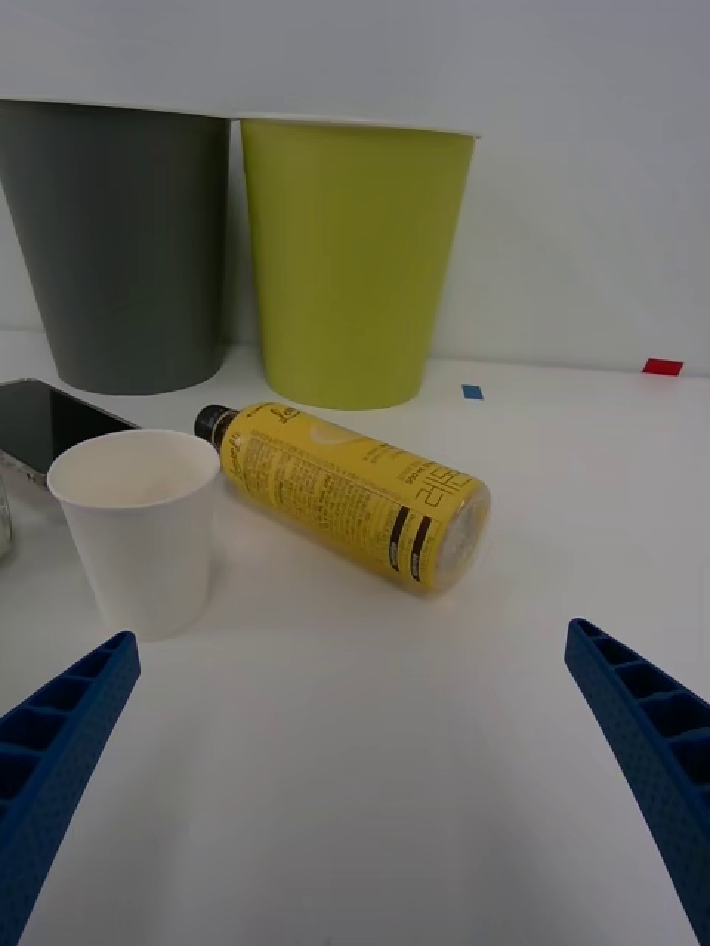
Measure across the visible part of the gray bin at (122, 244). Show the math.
Physical span ≈ 22.9 cm
Edge pixels: (103, 392), (115, 109)
Span in the image = sqrt((115 - 103)^2 + (392 - 109)^2) = 283 px
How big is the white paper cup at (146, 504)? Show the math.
Physical span ≈ 9.9 cm
Edge pixels: (117, 433), (194, 618)
Span in the image = sqrt((194 - 117)^2 + (618 - 433)^2) = 200 px
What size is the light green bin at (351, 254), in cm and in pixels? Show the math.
Physical span ≈ 22.5 cm
Edge pixels: (332, 406), (358, 125)
Span in the image = sqrt((358 - 332)^2 + (406 - 125)^2) = 282 px
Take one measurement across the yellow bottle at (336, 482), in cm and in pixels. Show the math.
Physical span ≈ 6.4 cm
Edge pixels: (315, 534), (356, 433)
Span in the image = sqrt((356 - 315)^2 + (534 - 433)^2) = 109 px
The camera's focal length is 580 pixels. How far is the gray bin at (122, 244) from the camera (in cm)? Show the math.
Distance from the camera = focal length * physical span / span in the image = 580 * 22.9 / 283 = 46.9 cm
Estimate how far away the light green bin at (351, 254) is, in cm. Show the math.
Distance from the camera = focal length * physical span / span in the image = 580 * 22.5 / 282 = 46.3 cm
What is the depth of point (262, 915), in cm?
18.3
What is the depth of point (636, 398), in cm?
61.4
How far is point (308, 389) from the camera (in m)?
0.531
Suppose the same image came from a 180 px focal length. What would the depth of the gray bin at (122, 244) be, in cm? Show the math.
Distance from the camera = focal length * physical span / span in the image = 180 * 22.9 / 283 = 14.6 cm
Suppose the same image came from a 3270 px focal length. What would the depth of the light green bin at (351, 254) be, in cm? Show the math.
Distance from the camera = focal length * physical span / span in the image = 3270 * 22.5 / 282 = 260.9 cm
